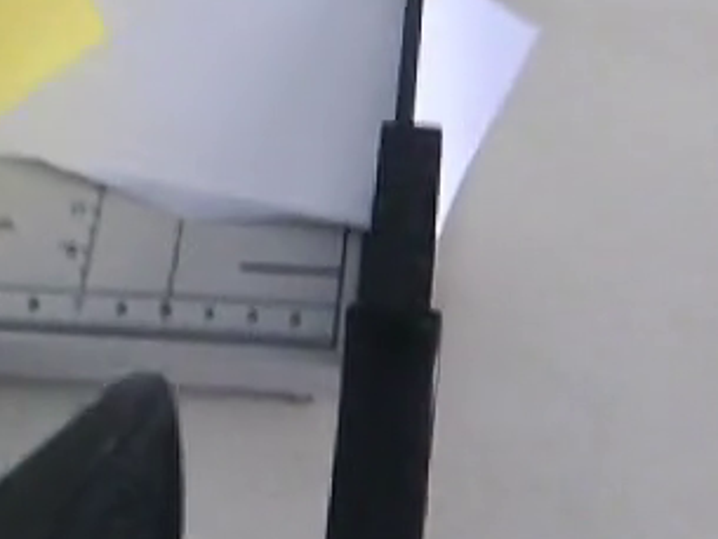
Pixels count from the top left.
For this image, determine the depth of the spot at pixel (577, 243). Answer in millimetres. About 326mm.
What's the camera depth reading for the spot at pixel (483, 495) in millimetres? About 307mm.
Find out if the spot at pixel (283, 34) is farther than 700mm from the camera No.
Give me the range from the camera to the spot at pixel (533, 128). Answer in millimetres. About 338mm.
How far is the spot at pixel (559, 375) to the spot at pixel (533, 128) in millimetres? About 74mm.
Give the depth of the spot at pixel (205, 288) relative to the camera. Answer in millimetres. About 288mm.
